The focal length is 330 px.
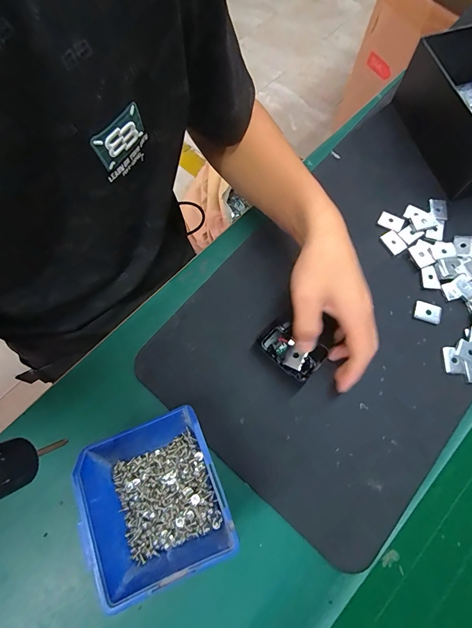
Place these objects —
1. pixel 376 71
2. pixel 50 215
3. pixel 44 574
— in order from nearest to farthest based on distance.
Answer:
pixel 50 215 < pixel 44 574 < pixel 376 71

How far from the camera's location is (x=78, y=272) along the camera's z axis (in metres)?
0.370

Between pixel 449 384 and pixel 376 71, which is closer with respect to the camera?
pixel 449 384

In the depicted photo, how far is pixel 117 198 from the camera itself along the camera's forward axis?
0.948 feet

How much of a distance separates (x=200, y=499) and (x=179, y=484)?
0.97 inches

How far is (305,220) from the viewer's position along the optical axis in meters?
0.304

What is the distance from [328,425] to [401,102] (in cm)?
44.6

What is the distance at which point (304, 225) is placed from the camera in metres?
0.308

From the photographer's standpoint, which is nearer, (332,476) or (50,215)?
(50,215)

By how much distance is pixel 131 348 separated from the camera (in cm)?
38.6

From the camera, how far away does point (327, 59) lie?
5.220 feet

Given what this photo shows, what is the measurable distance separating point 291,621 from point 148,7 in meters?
0.474

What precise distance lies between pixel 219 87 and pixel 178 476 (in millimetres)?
361

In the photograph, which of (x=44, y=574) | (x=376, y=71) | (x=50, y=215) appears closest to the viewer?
(x=50, y=215)

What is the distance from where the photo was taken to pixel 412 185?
42.4 cm

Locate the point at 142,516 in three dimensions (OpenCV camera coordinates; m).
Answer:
(-0.086, 0.187, 0.306)

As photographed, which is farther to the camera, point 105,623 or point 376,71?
point 376,71

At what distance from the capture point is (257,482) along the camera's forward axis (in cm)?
32.0

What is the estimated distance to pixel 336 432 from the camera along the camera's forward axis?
1.099 ft

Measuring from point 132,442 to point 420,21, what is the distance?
1.187 metres

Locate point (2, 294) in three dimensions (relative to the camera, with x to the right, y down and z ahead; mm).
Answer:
(-247, -21, 351)

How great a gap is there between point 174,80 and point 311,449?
0.341 m

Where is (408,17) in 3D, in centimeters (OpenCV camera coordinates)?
(46.0, -79.2, 88.6)
